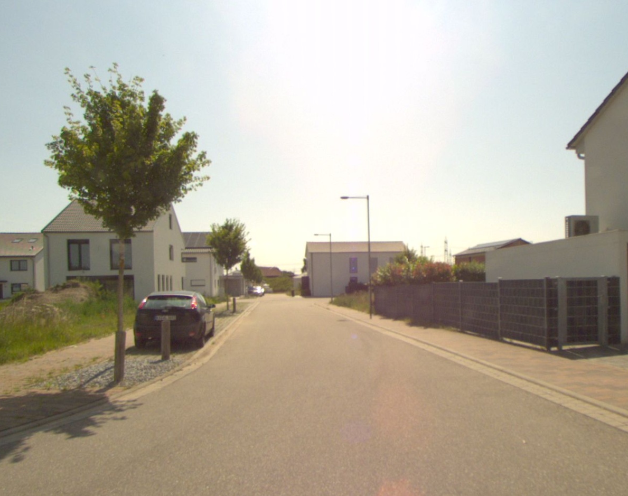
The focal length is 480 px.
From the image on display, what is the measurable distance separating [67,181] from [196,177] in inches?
90.4

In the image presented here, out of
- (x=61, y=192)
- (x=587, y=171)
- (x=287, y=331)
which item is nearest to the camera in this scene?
(x=61, y=192)

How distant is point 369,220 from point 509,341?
53.9ft

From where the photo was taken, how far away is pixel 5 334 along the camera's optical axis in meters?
12.6

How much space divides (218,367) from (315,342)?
14.2 ft

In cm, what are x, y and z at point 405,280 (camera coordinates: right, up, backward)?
(368, -131, -1867)

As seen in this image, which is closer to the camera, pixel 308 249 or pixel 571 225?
pixel 571 225

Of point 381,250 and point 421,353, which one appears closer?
point 421,353

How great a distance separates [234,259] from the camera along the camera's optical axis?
28666mm

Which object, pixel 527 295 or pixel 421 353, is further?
pixel 421 353

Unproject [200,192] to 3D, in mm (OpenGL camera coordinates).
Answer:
(-2264, 1091, -10290)

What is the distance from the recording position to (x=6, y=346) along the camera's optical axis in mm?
11449

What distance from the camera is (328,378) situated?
853cm

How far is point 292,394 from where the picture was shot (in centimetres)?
747

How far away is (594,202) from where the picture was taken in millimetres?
14429

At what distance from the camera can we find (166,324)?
12.3 m

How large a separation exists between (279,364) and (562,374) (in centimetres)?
573

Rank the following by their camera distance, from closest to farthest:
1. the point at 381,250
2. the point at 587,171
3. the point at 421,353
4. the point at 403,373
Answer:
the point at 403,373
the point at 421,353
the point at 587,171
the point at 381,250

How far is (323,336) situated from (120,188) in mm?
8559

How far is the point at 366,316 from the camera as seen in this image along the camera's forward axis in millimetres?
23531

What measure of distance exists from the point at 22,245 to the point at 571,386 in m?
70.8

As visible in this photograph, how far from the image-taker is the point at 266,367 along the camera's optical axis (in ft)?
33.5

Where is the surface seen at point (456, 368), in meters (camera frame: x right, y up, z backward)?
(2.71, -2.29, -8.69)
